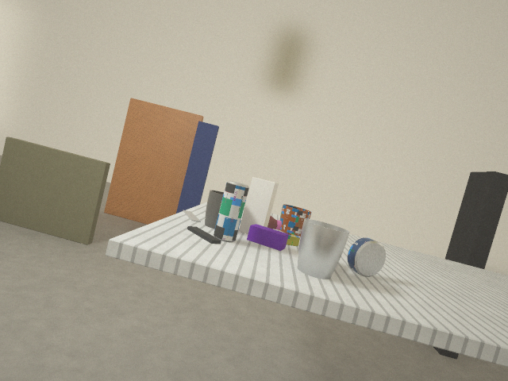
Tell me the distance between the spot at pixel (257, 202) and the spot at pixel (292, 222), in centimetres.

22.7 centimetres

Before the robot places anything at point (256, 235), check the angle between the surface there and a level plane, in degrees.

90°

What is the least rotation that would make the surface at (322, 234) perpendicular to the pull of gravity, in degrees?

88°

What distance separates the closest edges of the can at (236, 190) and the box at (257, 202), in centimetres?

11.1 centimetres

